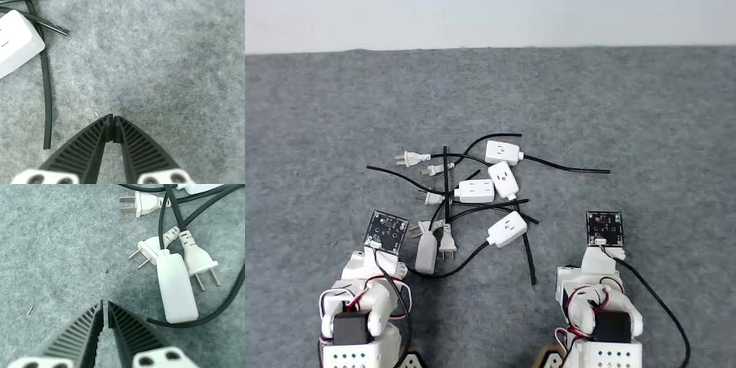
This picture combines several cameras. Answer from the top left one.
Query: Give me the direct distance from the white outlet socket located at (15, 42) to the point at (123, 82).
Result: It comes to 8.4 centimetres.
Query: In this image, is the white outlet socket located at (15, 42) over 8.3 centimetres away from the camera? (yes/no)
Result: Yes.
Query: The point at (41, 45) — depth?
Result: Roughly 13.8 centimetres from the viewpoint.
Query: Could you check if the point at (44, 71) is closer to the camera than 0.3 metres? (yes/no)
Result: Yes.
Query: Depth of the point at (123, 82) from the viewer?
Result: Approximately 14.0 centimetres.
